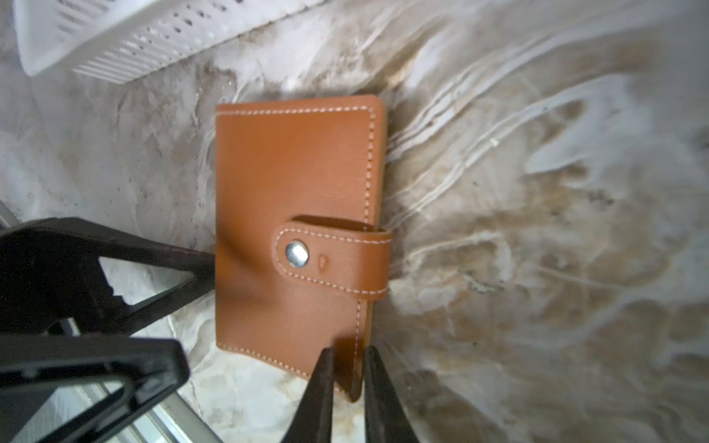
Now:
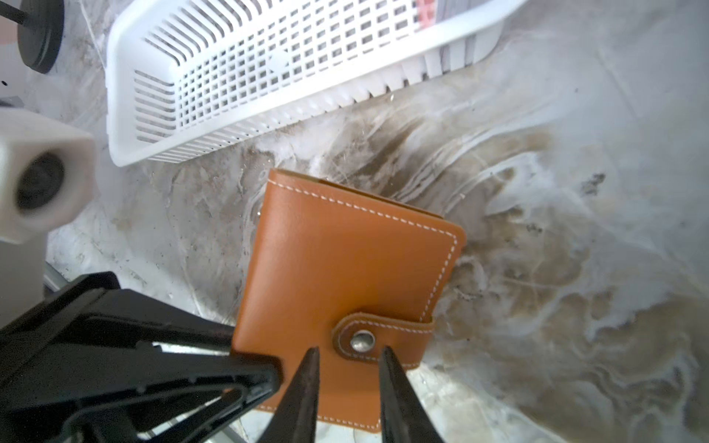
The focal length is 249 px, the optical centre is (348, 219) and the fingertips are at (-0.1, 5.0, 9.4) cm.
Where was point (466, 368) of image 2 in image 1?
[467, 380]
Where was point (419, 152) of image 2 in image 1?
[436, 72]
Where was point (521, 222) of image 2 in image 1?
[582, 188]
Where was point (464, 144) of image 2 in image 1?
[508, 60]
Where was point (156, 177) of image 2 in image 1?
[100, 103]
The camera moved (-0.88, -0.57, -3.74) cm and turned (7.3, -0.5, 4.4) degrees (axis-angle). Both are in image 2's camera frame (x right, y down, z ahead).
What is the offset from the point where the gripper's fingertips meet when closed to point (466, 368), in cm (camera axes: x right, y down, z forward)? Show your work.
In image 1: (467, 380)
Lens distortion: small
Without the rotation = (467, 380) rotated by (-7.3, 0.5, -4.4) degrees = (496, 419)
Shift in y = 419 - 368 = 51 px
Pixels from centre = 419 - 219 = 200 px
Depth = (focal length × move down - pixels from centre × move ahead) / shift = (249 × (-0.57) - 200 × (-3.74)) / 51 = (-141.93 - (-748)) / 51 = 606.07 / 51 = 11.9 cm
Right of the camera ≈ 5.6 cm
Down from the camera ≈ 6.7 cm
Offset = (right, down, depth) - fingertips = (5.6, 6.7, 11.9) - (-0.1, 5.0, 9.4) = (5.7, 1.7, 2.5) cm
Is that point where the fingertips would close? no
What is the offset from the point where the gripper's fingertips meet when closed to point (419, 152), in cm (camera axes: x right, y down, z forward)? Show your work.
In image 1: (436, 72)
Lens distortion: small
Without the rotation = (436, 72) rotated by (-7.3, 0.5, -4.4) degrees = (423, 106)
Shift in y = 106 - 152 = -46 px
Pixels from centre = 106 - 219 = -113 px
Depth = (focal length × move down - pixels from centre × move ahead) / shift = (249 × (-0.57) - (-113) × (-3.74)) / (-46) = (-141.93 - 422.62) / (-46) = -564.55 / (-46) = 12.3 cm
Right of the camera ≈ 3.5 cm
Down from the camera ≈ -3.1 cm
Offset = (right, down, depth) - fingertips = (3.5, -3.1, 12.3) - (-0.1, 5.0, 9.4) = (3.6, -8.1, 2.9) cm
Is that point where the fingertips would close? no
